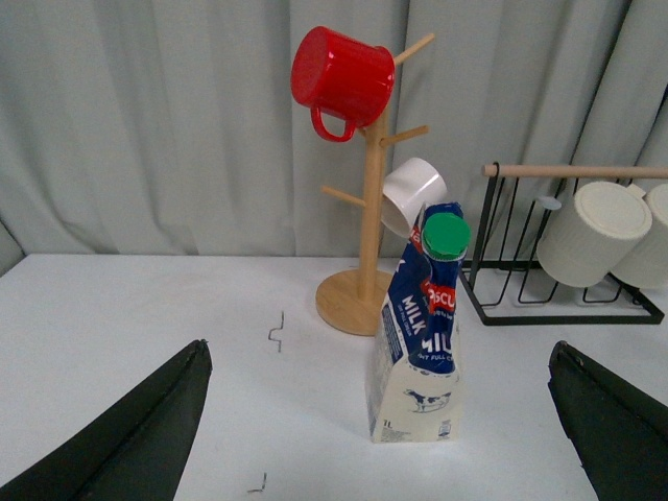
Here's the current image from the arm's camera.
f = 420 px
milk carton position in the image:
(423, 334)
